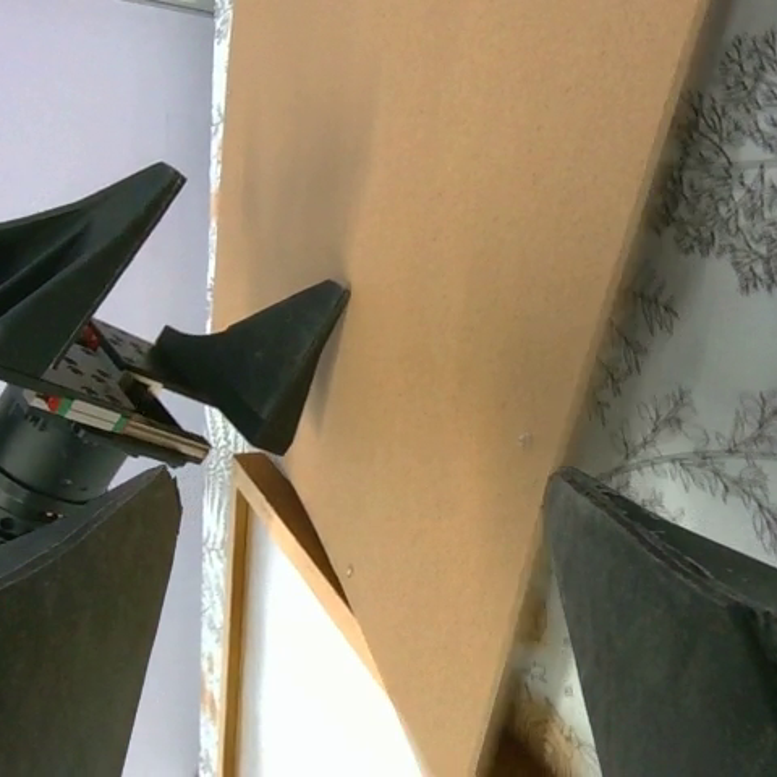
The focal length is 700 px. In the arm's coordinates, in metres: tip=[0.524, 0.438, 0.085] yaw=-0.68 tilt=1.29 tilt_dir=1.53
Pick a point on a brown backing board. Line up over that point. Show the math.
Brown backing board: at (444, 136)
Going straight down, the gripper lands at: (599, 468)
Gap right in the image ≈ -0.058 m
Gap up in the image ≈ 0.104 m
Image right, in the arm's axes = (cos(yaw), sin(yaw)) = (cos(-0.68), sin(-0.68)) = (0.778, -0.629)
Image up, in the arm's axes = (-sin(yaw), cos(yaw)) = (0.629, 0.778)
Move = gap right * image right + gap up * image up = -0.058 * (0.778, -0.629) + 0.104 * (0.629, 0.778) = (0.020, 0.117) m
Goal = tip + move = (0.524, 0.438) + (0.020, 0.117) = (0.544, 0.555) m
Length of the move = sqrt(0.020^2 + 0.117^2) = 0.119 m
Already lined up (within 0.02 m)? 0.119 >= 0.02, so no
